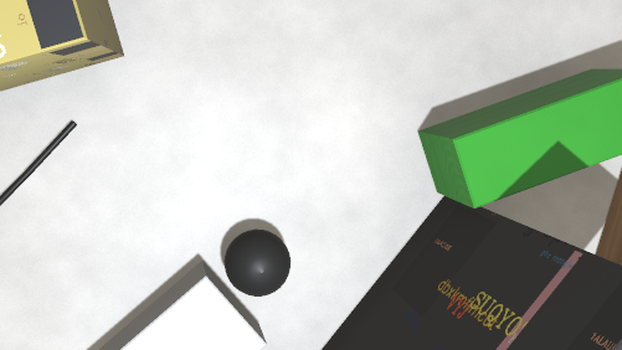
### Depth estimate for the block at pixel (x=543, y=134), please. (Unit: cm) Roughly is fine. Leave out the unit.
41

### Give the 3D distance separating the block at pixel (x=543, y=134) and the surface at (x=154, y=78). (Unit: cm) Roughly is fine. Leave out the unit.
21

### How far back from the lens is the ball at pixel (x=257, y=262)? (Unit: cm) Roughly is fine. Leave out the unit.
41

### Looking at this photo, what's the depth of the surface at (x=154, y=78)? (Unit: cm) Roughly is fine. Leave out the unit.
42

### Say the depth of the surface at (x=500, y=145). (Unit: cm) Roughly is fine. Leave out the unit.
41

### Q: distance between the ball at pixel (x=257, y=262) and the surface at (x=500, y=145)? (Unit: cm) Roughly is fine. Leave out the unit.
14

